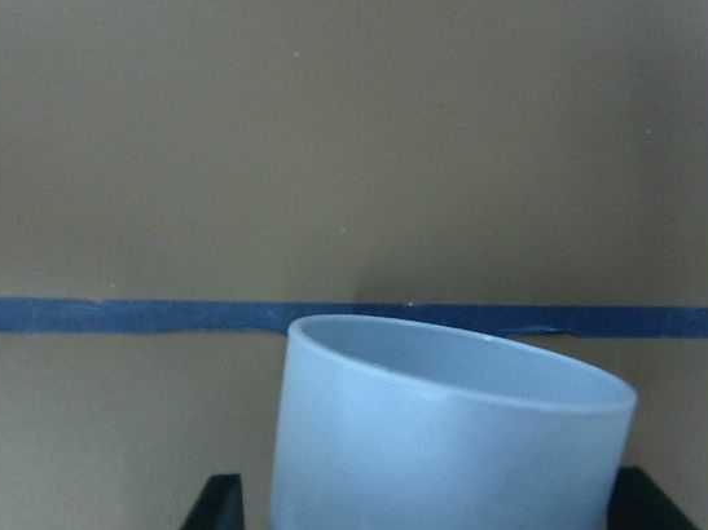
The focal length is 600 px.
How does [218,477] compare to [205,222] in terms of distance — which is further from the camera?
[205,222]

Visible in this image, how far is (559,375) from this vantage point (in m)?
0.167

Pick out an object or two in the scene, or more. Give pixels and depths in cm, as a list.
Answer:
- cup (452, 473): 11.1 cm

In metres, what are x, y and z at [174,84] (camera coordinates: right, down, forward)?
(-0.053, -0.053, 0.179)

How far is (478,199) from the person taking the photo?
0.184 meters

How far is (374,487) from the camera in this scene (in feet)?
0.377

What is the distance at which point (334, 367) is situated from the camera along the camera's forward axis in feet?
0.397

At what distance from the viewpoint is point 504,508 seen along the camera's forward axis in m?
0.114

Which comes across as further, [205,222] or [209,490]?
[205,222]

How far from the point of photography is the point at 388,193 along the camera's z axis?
0.598ft

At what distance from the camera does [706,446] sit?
0.612ft

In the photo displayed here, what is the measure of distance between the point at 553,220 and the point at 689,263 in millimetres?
47

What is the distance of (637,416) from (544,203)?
0.240 feet

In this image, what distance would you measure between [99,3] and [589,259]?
16.6cm

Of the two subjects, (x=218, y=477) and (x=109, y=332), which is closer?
(x=218, y=477)

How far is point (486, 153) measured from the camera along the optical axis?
0.185m

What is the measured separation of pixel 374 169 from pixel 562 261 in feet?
0.213

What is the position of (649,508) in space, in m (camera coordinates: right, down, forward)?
(0.061, 0.050, 0.121)
